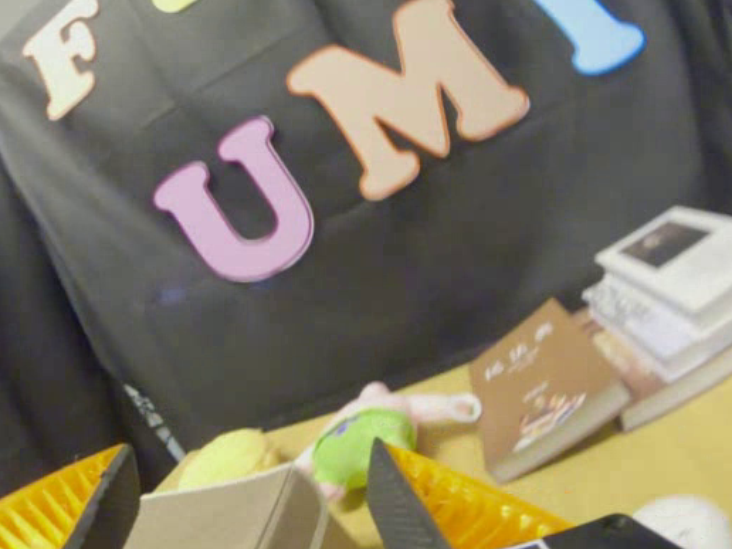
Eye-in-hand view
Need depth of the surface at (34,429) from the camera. approximately 28.4 in
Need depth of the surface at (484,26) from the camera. approximately 29.1 in
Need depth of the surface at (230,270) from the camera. approximately 38.3 in
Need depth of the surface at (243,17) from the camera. approximately 31.9 in
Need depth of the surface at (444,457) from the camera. approximately 21.7 in
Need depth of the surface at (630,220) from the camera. approximately 31.0 in
